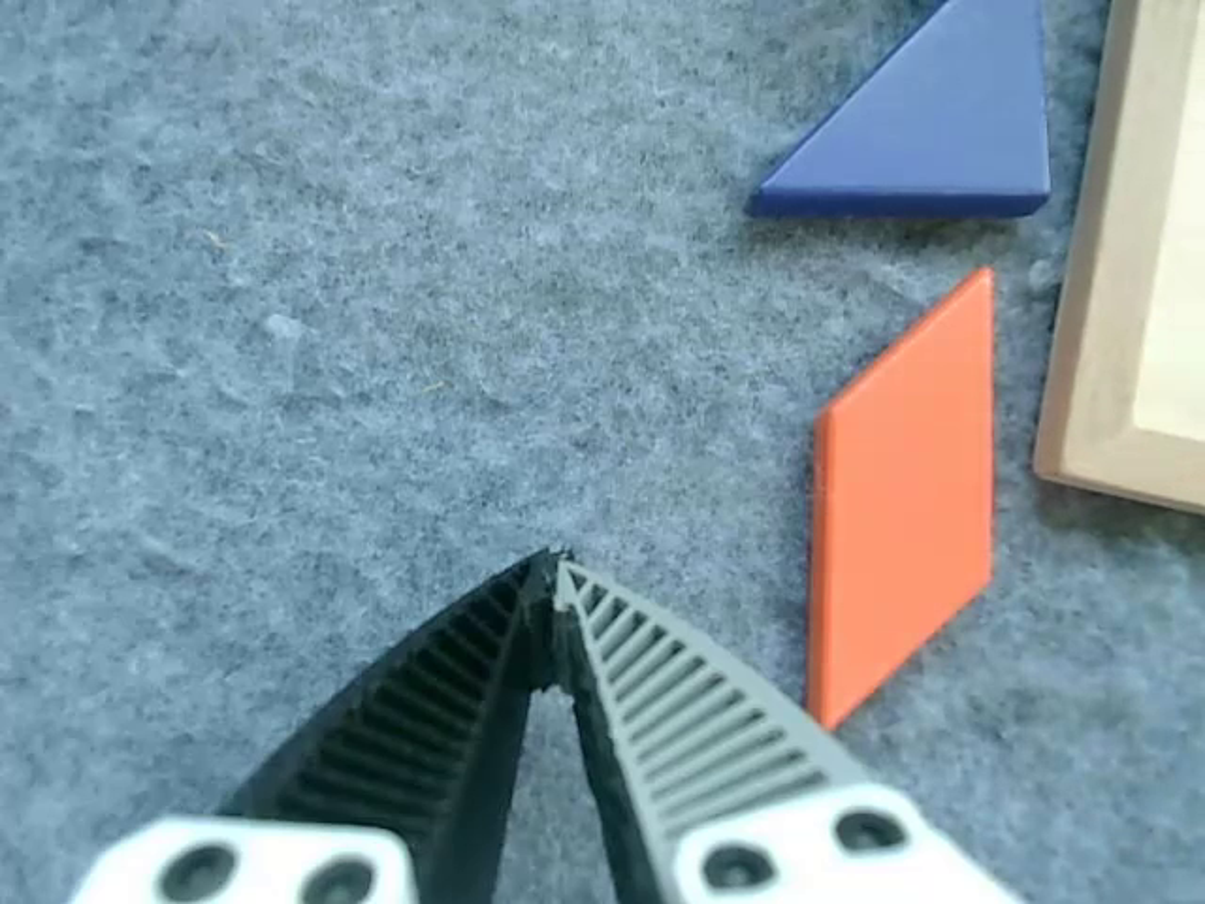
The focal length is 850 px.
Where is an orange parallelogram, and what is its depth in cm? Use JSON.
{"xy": [904, 498], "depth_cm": 12.7}
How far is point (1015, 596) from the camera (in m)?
0.134
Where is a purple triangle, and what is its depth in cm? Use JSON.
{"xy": [942, 125], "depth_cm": 13.1}
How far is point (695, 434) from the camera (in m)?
0.136
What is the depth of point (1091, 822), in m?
0.131
